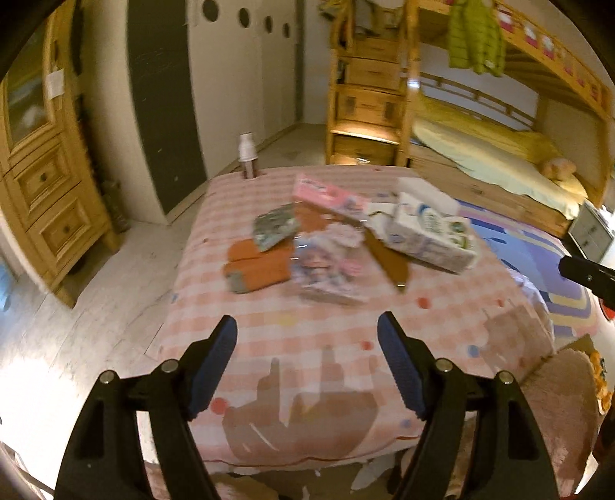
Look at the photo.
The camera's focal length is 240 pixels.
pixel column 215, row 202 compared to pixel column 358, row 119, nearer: Pixel column 215, row 202
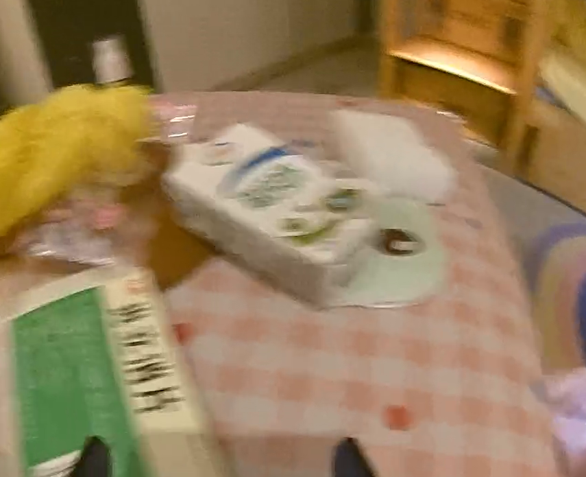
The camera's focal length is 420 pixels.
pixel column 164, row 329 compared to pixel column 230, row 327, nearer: Pixel column 164, row 329
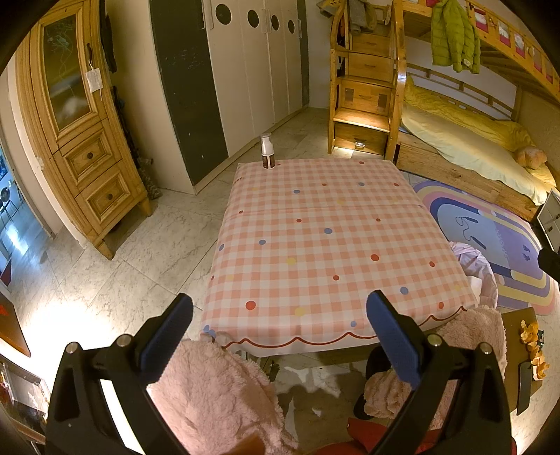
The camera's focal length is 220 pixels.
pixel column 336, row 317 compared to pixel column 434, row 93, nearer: Pixel column 336, row 317
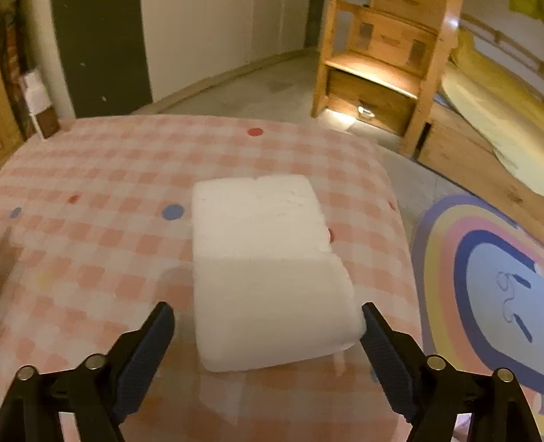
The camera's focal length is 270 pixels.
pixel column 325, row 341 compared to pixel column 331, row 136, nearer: Pixel column 325, row 341
